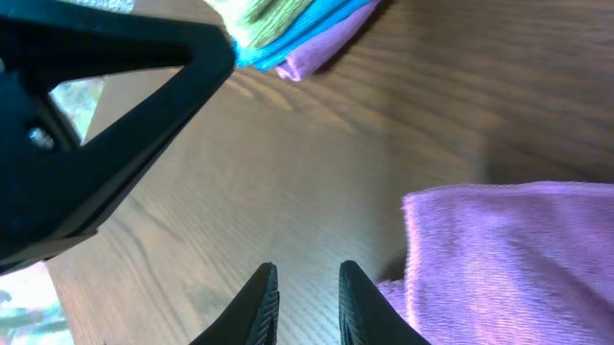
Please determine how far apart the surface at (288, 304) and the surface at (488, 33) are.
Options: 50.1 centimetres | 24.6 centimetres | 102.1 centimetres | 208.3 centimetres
24.6 centimetres
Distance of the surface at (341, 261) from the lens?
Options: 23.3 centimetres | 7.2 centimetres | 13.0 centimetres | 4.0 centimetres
23.3 centimetres
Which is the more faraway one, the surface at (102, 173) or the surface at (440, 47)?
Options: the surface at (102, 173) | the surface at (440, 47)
the surface at (440, 47)
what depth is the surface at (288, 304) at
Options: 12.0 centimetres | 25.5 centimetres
25.5 centimetres
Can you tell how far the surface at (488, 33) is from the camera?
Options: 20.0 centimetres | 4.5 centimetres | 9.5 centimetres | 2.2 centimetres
20.0 centimetres
